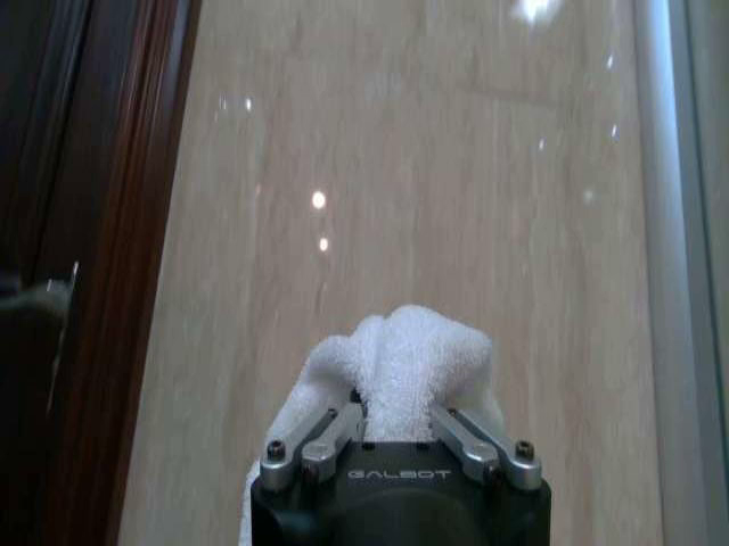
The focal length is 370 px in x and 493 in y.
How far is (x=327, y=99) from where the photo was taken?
0.393m

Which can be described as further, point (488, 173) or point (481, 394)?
point (488, 173)

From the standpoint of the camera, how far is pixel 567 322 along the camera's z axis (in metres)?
0.371

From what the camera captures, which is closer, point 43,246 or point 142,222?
point 142,222

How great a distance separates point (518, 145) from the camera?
40.3 centimetres

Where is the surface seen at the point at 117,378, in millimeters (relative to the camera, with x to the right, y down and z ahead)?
(-208, 61, 308)

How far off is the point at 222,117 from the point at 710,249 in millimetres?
488

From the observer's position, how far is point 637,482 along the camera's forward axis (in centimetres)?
34.9

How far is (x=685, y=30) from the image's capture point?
15.78 inches

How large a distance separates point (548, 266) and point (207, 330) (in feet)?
1.109

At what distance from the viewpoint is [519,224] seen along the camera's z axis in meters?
0.386

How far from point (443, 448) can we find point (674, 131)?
0.410m

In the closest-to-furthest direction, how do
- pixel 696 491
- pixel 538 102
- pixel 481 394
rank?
1. pixel 481 394
2. pixel 696 491
3. pixel 538 102

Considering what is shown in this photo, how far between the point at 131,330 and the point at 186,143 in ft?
0.483

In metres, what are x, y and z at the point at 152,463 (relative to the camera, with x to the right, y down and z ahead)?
(-0.185, 0.119, 0.318)

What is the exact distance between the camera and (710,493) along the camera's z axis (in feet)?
1.051

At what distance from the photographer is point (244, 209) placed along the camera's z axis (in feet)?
1.192

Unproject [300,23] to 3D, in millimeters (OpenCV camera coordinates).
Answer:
(-74, -213, 408)

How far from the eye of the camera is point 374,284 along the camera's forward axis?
361 millimetres

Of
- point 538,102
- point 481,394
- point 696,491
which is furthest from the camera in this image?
point 538,102

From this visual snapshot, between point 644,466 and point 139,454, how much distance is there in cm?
46.3

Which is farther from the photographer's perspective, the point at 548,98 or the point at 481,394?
the point at 548,98

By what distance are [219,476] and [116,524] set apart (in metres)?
0.084
